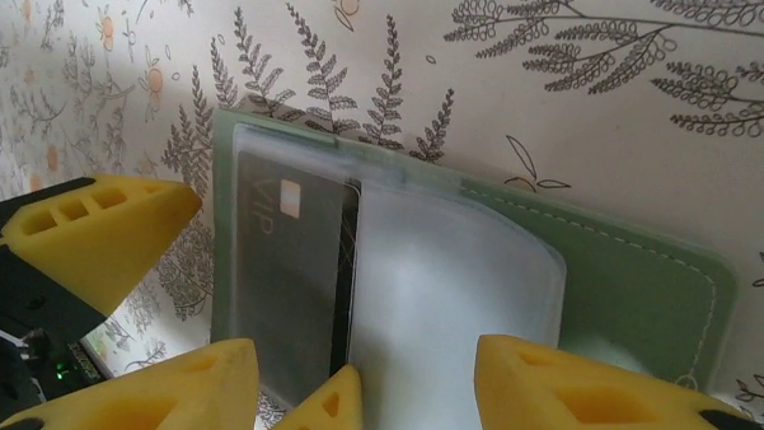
Going 2 inches along the direction the fingers point: short of the black credit card still? (Y/N) Y
What lateral offset do the fingertips have to make up to be aligned with the black credit card? left: 0.8 inches
